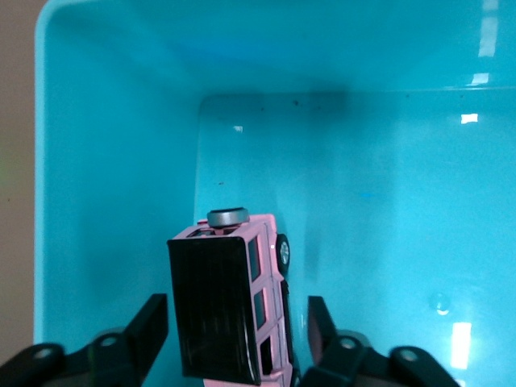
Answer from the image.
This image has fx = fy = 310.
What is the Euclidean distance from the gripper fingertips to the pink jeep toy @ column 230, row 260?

The pink jeep toy @ column 230, row 260 is 3.9 cm away.

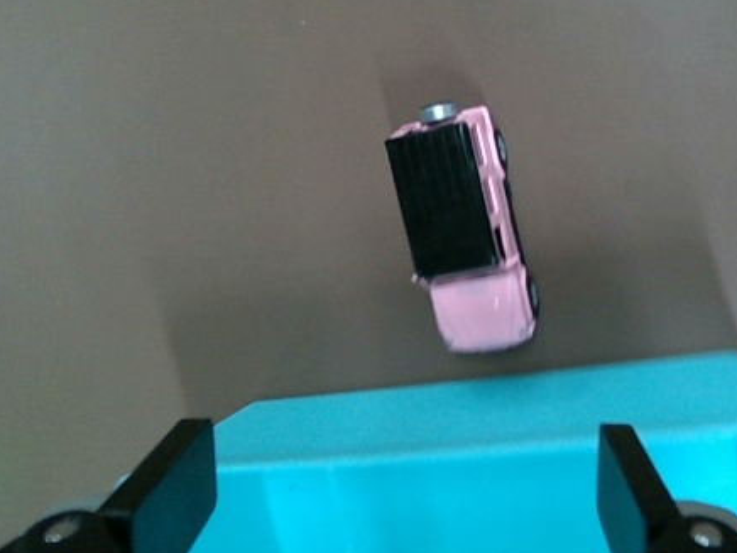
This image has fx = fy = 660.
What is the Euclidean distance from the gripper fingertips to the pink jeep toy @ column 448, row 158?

The pink jeep toy @ column 448, row 158 is 16.9 cm away.

